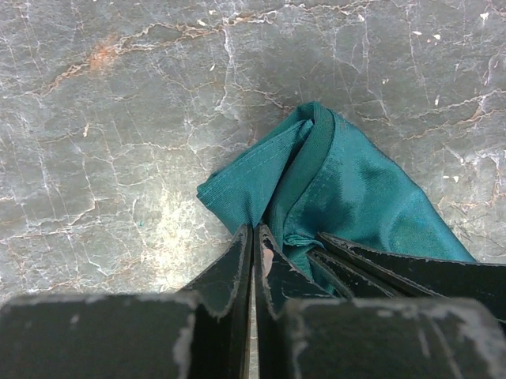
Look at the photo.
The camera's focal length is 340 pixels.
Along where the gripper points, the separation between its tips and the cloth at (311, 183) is 2.4 centimeters.
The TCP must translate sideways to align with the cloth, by 2.8 centimeters right.
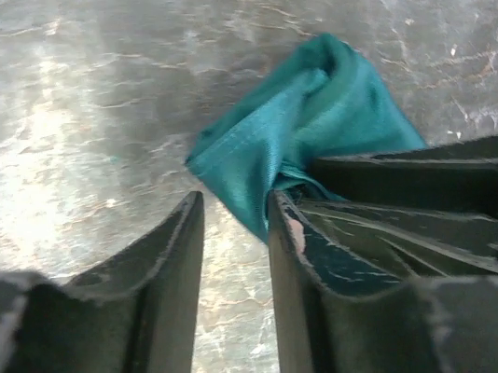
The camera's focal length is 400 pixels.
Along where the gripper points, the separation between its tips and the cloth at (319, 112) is 3.4 centimeters.
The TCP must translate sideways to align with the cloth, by 3.4 centimeters right.
